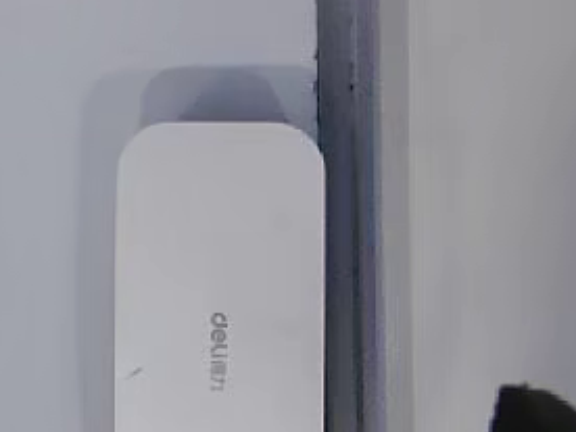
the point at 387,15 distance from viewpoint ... 34.2 centimetres
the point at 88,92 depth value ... 33.5 centimetres
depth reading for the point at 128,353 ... 30.1 centimetres
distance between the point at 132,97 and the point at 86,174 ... 3.0 centimetres
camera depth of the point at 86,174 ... 33.5 centimetres
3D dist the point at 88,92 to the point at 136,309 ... 8.0 centimetres
